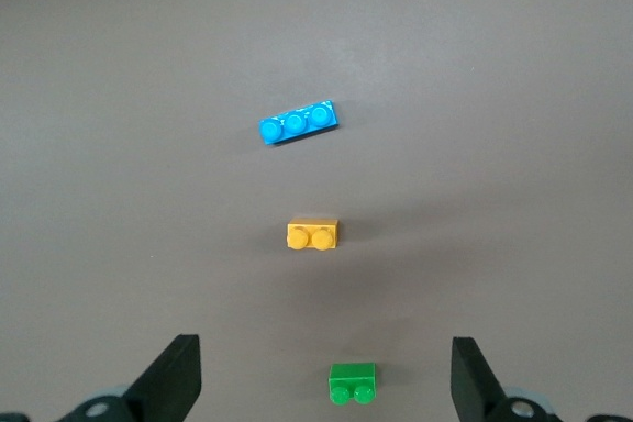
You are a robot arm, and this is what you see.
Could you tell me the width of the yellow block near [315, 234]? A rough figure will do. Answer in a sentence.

The estimated width of the yellow block near [315, 234] is 4 cm.

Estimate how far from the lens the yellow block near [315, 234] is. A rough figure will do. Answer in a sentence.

The z-distance from the camera to the yellow block near [315, 234] is 54 cm.

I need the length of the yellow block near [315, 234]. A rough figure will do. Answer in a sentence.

Lengthwise, the yellow block near [315, 234] comes in at around 6 cm.

